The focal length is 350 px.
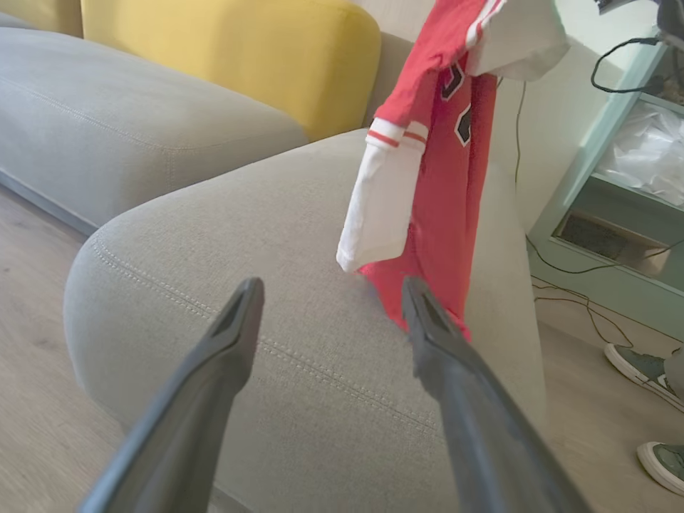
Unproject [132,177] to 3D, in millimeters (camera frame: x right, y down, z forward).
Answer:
(-388, -146, 636)

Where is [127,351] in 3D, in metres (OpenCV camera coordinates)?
(-0.219, 0.097, 0.355)

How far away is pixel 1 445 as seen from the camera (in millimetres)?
459

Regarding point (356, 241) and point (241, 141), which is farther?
point (241, 141)

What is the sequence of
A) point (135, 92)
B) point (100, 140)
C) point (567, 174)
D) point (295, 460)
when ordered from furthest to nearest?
point (567, 174) > point (135, 92) > point (100, 140) > point (295, 460)

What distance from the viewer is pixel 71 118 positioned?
658 mm

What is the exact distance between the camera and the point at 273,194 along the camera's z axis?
1.584 feet

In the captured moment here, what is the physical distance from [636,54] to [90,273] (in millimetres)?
1589

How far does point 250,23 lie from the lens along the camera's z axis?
99.7cm

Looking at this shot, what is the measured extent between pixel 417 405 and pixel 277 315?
14.4cm

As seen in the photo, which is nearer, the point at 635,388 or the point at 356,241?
the point at 356,241

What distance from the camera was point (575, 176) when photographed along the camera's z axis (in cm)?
118.5

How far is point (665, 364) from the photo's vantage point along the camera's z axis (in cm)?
90.0

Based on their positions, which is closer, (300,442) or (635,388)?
(300,442)

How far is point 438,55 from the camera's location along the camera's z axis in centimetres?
22.6

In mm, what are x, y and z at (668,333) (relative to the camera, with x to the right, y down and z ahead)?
(1177, 280, 1221)

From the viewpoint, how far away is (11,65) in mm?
750

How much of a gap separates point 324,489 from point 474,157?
32.0 cm

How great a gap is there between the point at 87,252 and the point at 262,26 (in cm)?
90.6

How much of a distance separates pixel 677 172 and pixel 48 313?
1.691 metres

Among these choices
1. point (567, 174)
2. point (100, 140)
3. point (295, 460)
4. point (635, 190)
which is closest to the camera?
point (295, 460)

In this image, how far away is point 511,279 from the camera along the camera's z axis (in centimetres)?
47.3

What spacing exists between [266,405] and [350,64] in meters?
0.984
